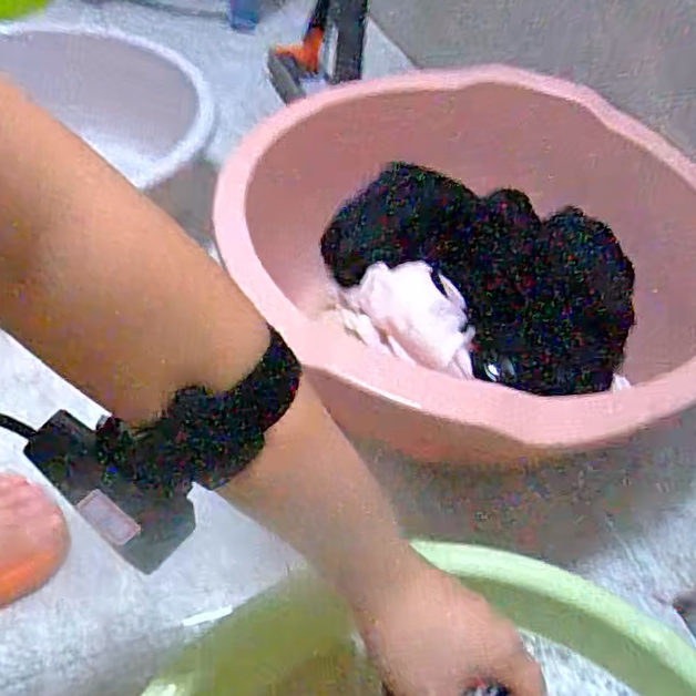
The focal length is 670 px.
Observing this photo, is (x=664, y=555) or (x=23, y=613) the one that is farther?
(x=664, y=555)

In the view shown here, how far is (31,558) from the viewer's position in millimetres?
483

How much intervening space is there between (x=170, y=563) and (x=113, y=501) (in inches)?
10.63

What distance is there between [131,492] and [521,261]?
509 millimetres

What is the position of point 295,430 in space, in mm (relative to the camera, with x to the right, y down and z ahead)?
(-19, 30, 246)

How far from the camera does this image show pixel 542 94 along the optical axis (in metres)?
0.658

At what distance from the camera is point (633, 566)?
523 millimetres

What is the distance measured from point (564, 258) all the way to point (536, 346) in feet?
0.293

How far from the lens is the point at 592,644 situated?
368mm

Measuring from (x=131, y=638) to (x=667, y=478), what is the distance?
1.427 ft

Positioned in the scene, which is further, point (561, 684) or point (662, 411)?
point (662, 411)

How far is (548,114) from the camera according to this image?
2.198 feet

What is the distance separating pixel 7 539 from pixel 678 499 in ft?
1.711

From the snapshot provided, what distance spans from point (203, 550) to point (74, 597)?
93 mm

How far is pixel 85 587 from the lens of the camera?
1.579ft

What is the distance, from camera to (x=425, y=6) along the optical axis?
938mm

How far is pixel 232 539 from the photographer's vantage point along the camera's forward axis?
511mm

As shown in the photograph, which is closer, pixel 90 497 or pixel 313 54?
pixel 90 497

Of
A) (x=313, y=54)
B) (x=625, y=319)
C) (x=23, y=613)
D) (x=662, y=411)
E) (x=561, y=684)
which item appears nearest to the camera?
(x=561, y=684)

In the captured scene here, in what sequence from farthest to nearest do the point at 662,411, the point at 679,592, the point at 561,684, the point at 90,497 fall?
the point at 679,592 > the point at 662,411 > the point at 561,684 > the point at 90,497

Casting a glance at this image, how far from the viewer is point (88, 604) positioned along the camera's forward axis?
47.5 cm

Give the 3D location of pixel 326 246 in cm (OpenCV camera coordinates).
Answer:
(-2.3, -10.9, 72.5)

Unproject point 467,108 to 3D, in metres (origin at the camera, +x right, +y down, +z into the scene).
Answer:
(0.121, -0.243, 0.681)
